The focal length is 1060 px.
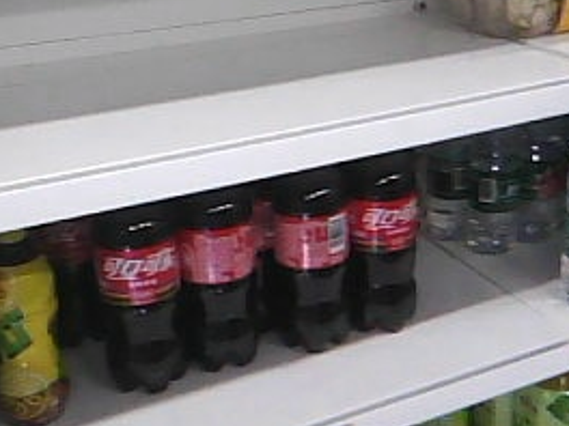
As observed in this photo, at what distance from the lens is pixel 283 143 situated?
86.5 centimetres

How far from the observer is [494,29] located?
1126 millimetres

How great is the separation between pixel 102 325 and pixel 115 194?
333mm

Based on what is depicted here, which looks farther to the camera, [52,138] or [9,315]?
[9,315]

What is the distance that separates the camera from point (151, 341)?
103.8 cm

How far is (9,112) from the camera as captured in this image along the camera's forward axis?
949 mm

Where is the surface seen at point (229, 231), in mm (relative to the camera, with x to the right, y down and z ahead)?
(-53, 18, 1029)

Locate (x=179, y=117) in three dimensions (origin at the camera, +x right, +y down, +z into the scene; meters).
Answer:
(-0.088, -0.081, 0.920)

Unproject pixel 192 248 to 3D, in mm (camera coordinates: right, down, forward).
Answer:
(-87, 35, 1028)

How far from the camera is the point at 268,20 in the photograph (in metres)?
1.191

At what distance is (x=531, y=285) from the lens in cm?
123.0

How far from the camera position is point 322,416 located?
39.67 inches

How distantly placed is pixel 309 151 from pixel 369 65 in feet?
0.697

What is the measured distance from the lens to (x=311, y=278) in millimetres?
1072

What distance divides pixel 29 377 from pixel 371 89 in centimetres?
40.9

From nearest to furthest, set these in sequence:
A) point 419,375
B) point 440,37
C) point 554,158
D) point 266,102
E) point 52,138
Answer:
point 52,138 → point 266,102 → point 419,375 → point 440,37 → point 554,158

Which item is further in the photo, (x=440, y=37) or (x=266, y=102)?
(x=440, y=37)

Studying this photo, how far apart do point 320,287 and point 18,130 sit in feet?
1.112

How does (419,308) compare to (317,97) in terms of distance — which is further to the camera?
(419,308)

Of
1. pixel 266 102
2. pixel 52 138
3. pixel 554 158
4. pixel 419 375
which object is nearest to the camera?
pixel 52 138

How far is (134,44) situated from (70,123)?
0.242 metres

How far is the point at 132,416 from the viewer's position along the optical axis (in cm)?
102.5
